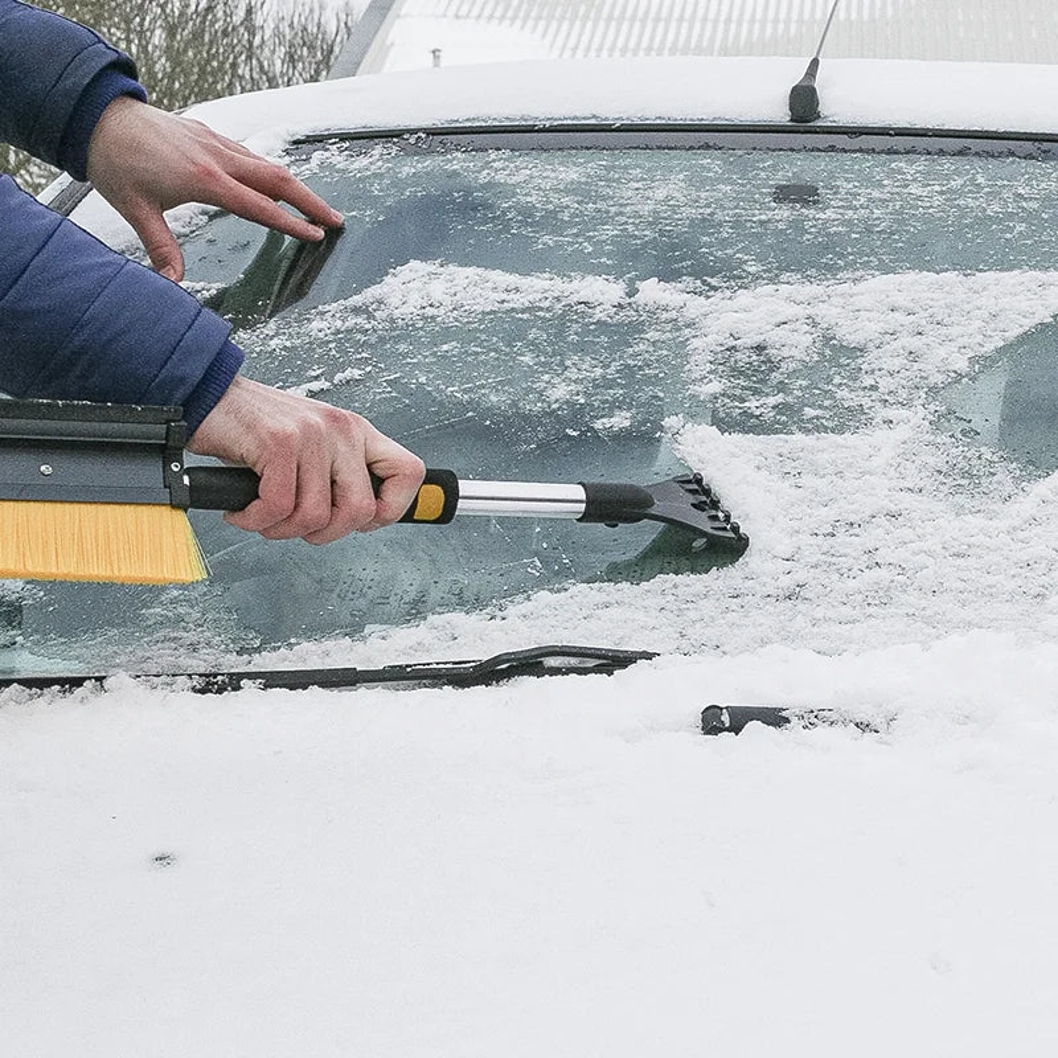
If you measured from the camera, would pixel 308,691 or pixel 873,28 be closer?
pixel 308,691
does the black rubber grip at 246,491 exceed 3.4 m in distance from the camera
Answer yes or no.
no
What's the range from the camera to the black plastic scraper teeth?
1.73 m
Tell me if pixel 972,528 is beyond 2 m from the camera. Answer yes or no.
no
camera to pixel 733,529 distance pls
1.72 m
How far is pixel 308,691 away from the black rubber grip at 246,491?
0.14 m
